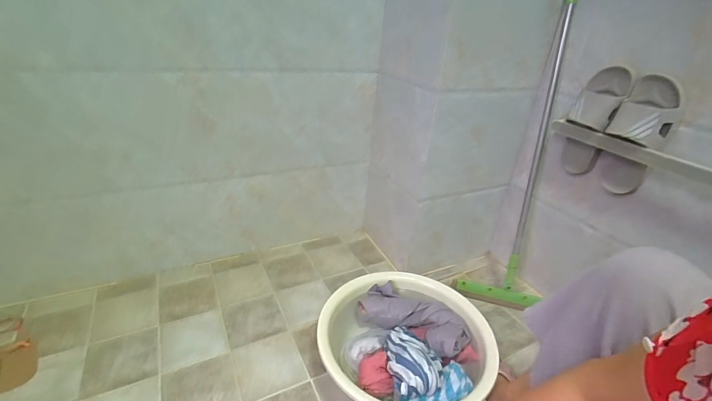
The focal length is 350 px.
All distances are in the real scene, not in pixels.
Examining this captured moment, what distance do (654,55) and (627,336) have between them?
2.076 feet

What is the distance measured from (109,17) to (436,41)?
752mm

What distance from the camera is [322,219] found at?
1.24 m

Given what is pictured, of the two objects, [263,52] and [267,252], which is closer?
[263,52]

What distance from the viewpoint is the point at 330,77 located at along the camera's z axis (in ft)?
3.29

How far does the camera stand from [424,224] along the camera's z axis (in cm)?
103.5

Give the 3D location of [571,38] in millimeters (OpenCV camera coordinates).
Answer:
(530, -399, 850)

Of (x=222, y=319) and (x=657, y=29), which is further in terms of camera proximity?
(x=222, y=319)

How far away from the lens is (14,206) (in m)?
0.82

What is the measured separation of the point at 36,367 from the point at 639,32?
60.52 inches

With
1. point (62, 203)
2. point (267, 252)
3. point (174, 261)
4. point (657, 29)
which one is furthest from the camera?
point (267, 252)

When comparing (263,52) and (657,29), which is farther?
(263,52)

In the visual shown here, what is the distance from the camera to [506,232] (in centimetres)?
118.8

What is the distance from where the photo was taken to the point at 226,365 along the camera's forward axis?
2.648ft

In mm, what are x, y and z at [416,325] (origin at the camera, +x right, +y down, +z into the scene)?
(147, 304, 842)

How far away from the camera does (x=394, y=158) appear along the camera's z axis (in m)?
1.04

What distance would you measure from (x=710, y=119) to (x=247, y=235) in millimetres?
1179

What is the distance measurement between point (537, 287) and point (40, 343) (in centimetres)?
134.1

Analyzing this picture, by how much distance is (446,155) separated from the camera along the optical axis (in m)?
0.96

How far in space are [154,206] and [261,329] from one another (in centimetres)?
44.3

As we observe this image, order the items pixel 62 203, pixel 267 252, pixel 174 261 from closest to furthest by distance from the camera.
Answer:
pixel 62 203, pixel 174 261, pixel 267 252

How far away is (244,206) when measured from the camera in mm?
1086

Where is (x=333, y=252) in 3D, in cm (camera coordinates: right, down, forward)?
(-7.8, 18.3, 121.0)
